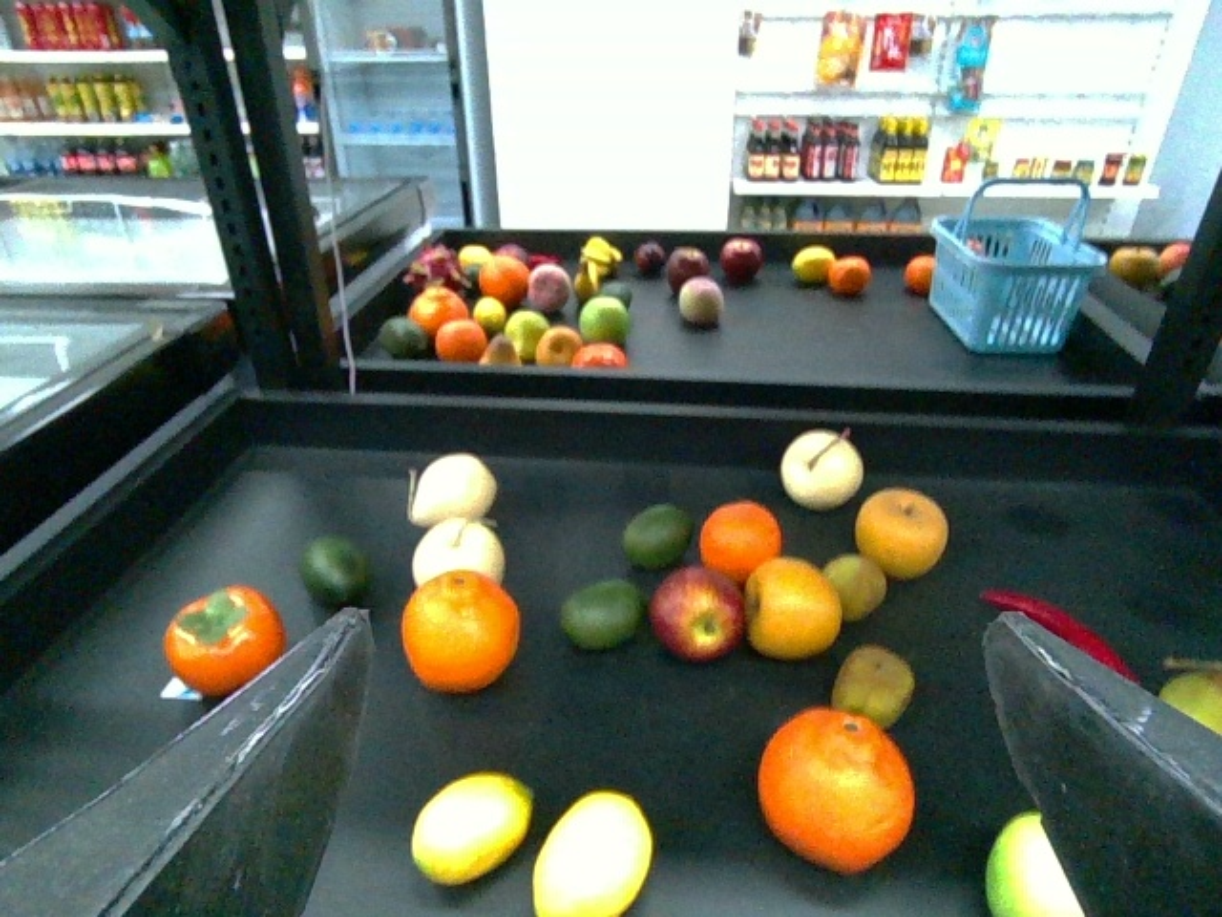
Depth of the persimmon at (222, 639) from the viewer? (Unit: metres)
0.595 metres.

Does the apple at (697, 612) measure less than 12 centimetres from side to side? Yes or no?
Yes.

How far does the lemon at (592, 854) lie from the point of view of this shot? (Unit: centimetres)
46.0 centimetres.

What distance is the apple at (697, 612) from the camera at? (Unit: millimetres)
637 millimetres.

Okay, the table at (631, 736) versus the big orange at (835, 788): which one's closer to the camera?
The big orange.

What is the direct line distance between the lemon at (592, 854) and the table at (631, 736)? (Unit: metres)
0.140 metres.

